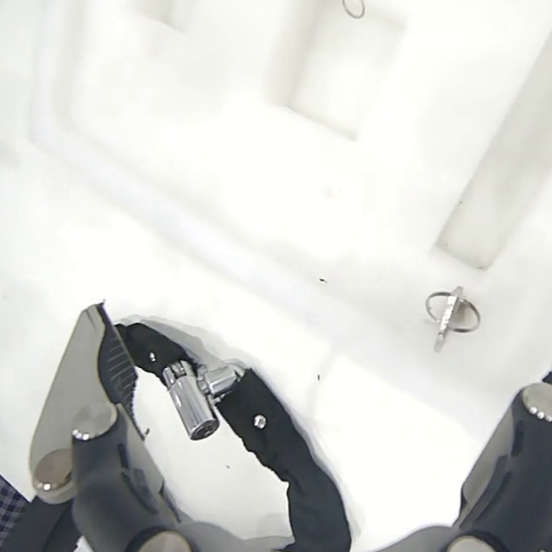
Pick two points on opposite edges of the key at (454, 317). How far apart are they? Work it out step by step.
Physical span ≈ 1.7 cm
Endpoints: (435, 322), (478, 312)
Span in the image = √((478 − 435)² + (322 − 312)²) = 44 px
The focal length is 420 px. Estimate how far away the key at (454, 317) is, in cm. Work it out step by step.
Depth = focal length × physical span ÷ span in the image = 420 × 1.7 ÷ 44 = 16.2 cm
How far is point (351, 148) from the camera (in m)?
0.170
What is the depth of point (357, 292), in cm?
18.0
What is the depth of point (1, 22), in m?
0.278
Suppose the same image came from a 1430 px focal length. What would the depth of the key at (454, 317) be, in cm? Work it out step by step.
Depth = focal length × physical span ÷ span in the image = 1430 × 1.7 ÷ 44 = 55.2 cm
